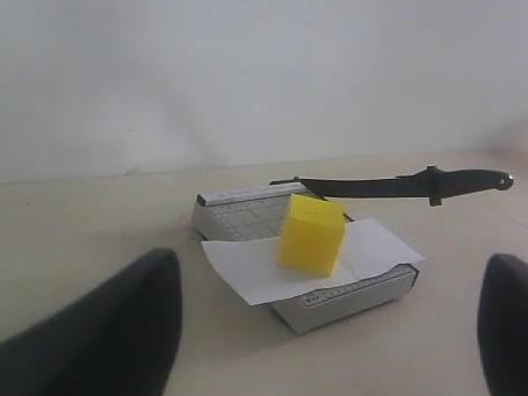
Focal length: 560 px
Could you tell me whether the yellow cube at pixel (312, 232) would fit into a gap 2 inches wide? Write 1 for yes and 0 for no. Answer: 0
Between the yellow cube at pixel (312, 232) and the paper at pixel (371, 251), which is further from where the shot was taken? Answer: the paper
